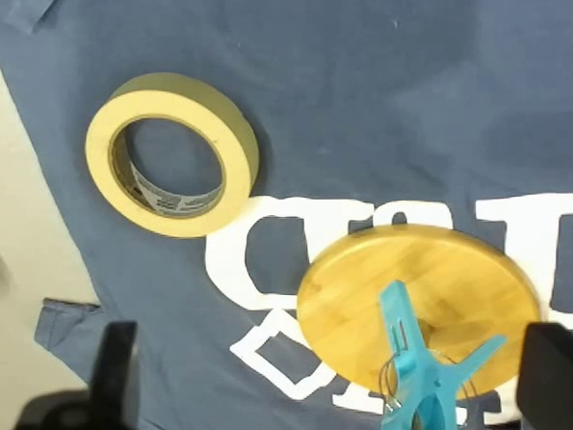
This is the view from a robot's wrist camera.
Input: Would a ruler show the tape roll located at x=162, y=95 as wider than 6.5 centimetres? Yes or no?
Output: Yes.
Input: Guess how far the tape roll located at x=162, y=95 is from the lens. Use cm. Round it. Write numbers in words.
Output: Forty-three centimetres.
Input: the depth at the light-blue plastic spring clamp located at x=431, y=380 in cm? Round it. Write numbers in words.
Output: Forty-three centimetres.
